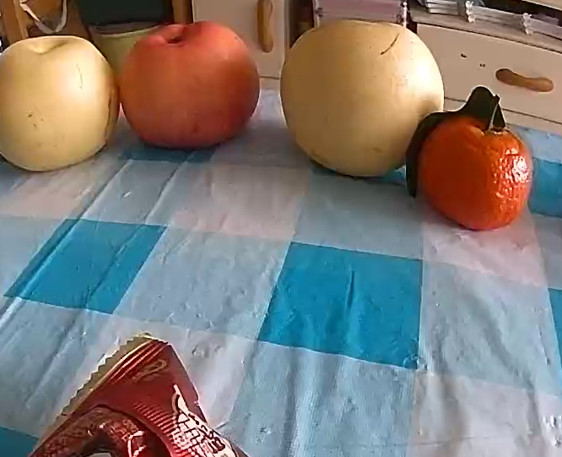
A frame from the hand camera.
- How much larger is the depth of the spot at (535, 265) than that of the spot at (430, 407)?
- 5.5 centimetres
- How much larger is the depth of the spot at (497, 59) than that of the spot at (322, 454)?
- 99.0 centimetres
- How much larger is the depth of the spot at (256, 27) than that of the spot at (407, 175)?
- 99.6 centimetres
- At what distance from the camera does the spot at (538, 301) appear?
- 18.8 centimetres
